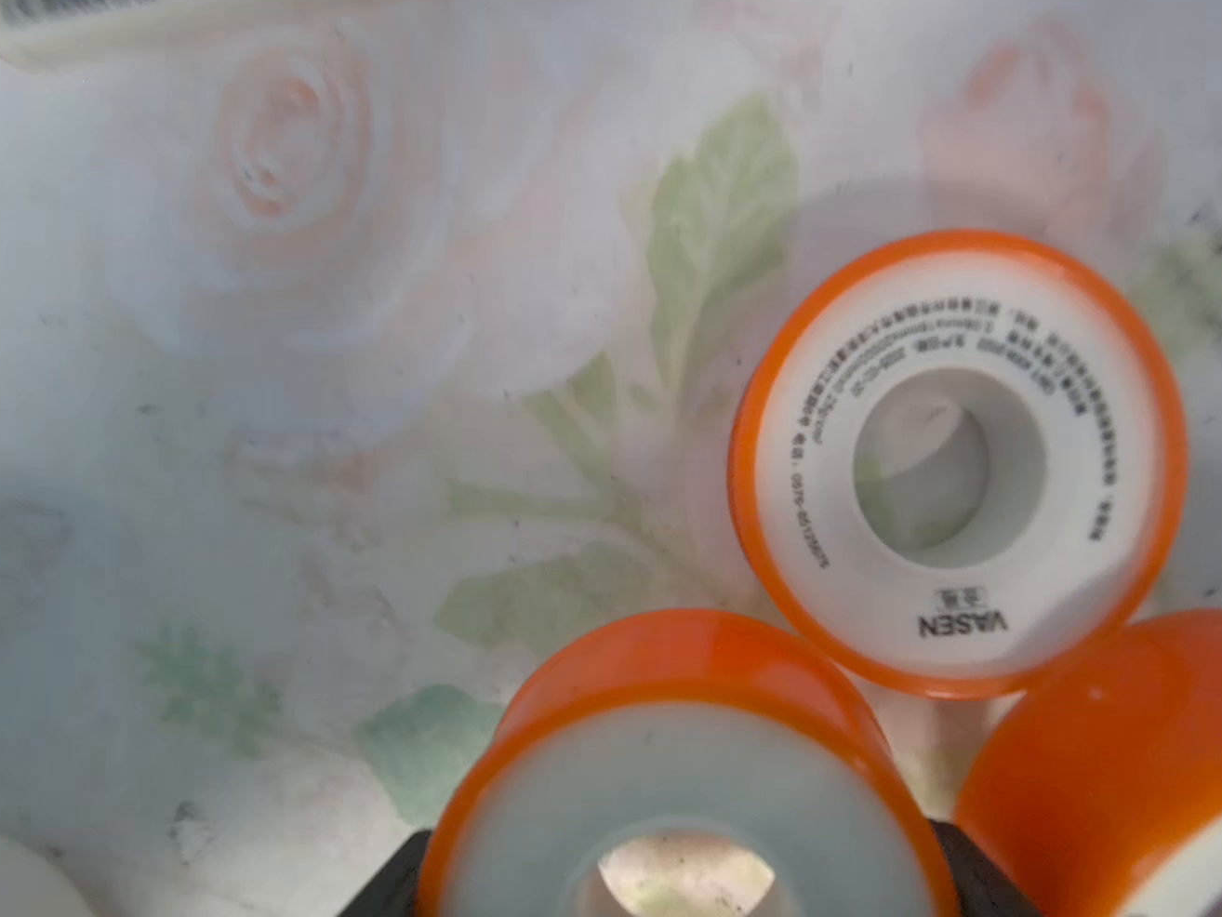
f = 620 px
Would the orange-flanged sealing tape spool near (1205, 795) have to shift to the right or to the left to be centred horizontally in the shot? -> left
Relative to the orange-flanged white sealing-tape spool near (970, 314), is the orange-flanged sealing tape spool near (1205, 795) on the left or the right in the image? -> right
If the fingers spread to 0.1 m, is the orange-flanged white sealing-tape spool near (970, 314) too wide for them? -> no
